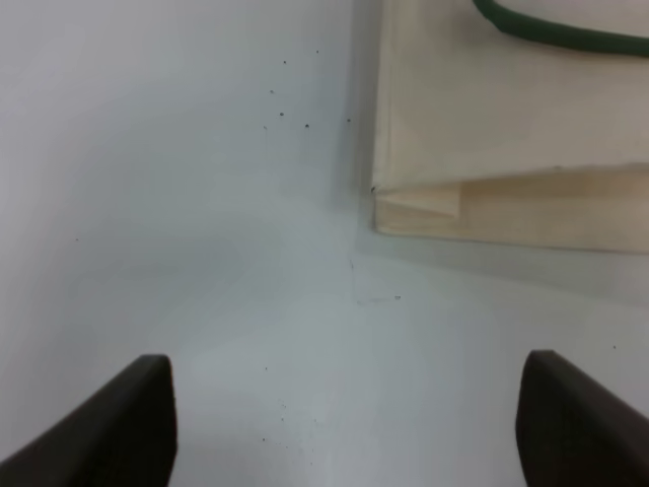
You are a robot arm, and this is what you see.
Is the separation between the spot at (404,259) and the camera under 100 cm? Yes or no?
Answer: yes
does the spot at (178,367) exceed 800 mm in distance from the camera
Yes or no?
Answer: no
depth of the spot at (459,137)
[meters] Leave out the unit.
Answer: 0.401
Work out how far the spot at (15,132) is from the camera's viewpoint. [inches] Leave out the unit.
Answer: 18.3
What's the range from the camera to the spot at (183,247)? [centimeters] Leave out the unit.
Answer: 41.4
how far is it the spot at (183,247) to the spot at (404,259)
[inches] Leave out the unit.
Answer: 5.9
